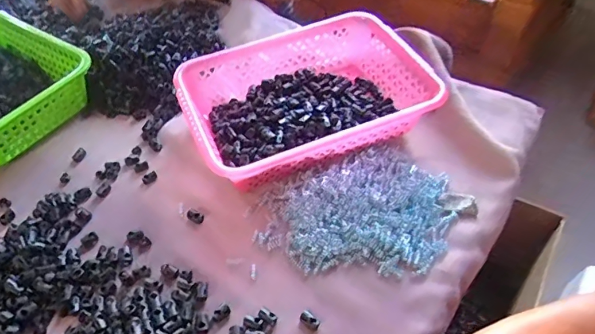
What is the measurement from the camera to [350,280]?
47.2cm

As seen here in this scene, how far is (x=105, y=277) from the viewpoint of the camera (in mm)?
464

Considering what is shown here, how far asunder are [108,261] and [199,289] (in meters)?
0.116

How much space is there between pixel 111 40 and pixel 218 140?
0.933 feet

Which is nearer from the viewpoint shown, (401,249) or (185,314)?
(185,314)

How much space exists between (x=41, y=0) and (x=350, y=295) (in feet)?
2.904

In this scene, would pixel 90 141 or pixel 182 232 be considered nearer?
pixel 182 232

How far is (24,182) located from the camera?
562 millimetres

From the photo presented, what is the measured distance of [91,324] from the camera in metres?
0.424

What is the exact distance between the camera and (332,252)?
19.22 inches

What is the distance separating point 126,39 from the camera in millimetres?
696

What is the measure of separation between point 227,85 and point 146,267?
295 mm

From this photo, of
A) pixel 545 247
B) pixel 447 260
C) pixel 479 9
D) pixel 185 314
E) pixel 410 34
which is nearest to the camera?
pixel 185 314

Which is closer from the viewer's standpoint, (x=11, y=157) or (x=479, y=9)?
(x=11, y=157)

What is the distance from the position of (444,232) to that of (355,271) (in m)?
0.116

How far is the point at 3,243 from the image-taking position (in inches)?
19.07

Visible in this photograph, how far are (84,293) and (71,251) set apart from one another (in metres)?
0.065

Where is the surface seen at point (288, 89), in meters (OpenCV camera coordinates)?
(-0.016, -0.109, 0.634)

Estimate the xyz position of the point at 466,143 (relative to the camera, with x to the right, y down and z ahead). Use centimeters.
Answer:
(21.9, -2.9, 60.9)

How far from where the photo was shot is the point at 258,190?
1.856 feet

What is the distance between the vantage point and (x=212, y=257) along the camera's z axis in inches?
19.35

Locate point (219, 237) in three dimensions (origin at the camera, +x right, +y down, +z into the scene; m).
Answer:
(-0.095, 0.085, 0.515)

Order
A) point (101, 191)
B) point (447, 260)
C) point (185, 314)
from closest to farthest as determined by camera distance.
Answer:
point (185, 314) < point (447, 260) < point (101, 191)
